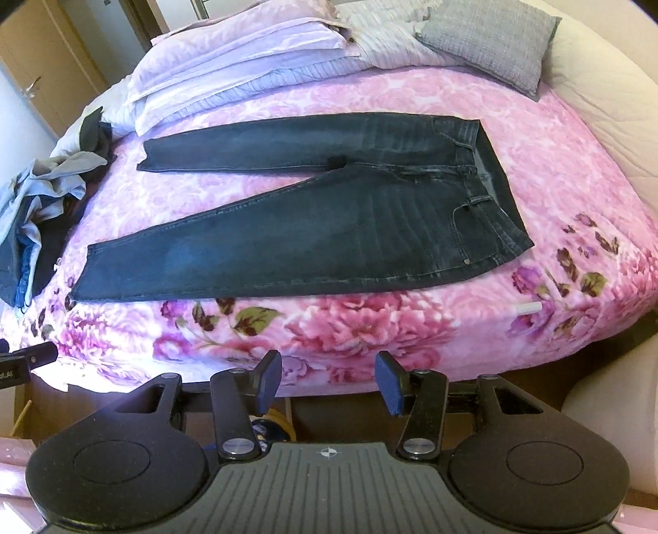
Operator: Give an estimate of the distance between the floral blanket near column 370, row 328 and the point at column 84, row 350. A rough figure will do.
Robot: Around 63 centimetres.
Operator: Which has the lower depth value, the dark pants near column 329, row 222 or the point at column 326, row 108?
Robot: the dark pants near column 329, row 222
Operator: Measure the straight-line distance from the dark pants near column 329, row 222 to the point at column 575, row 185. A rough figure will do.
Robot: Roughly 57 centimetres.
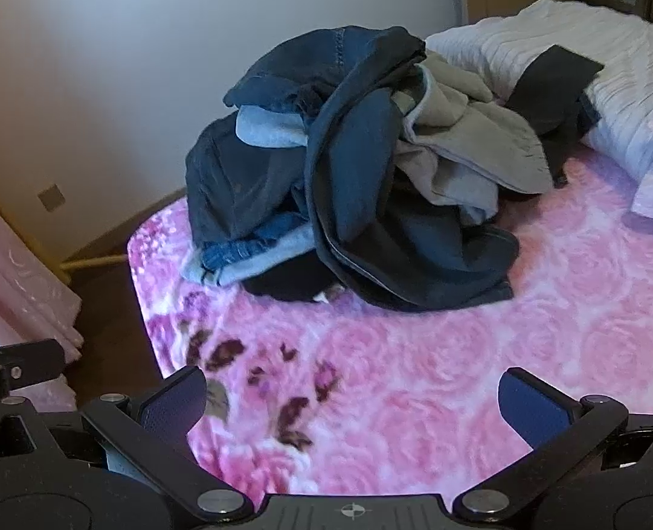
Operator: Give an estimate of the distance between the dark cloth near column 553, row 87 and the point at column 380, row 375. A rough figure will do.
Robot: Around 60 centimetres.
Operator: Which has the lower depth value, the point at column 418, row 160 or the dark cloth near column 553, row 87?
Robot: the point at column 418, row 160
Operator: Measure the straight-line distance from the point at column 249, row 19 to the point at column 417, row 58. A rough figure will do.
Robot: Roughly 120 centimetres.
